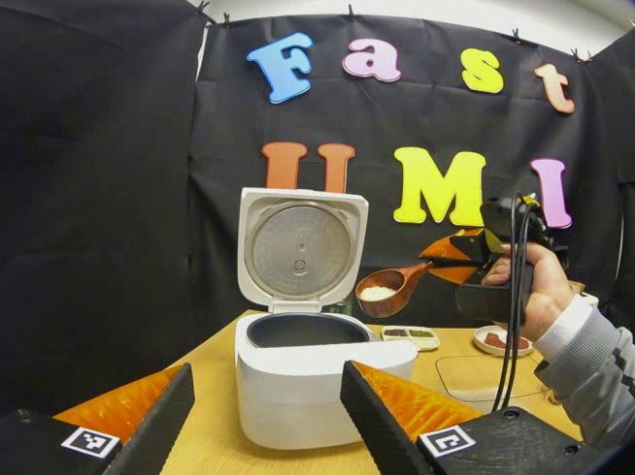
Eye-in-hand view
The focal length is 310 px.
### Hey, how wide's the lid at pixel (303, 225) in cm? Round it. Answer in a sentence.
It's about 22 centimeters across.

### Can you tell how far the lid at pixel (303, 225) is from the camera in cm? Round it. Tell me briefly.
About 52 centimeters from the camera.

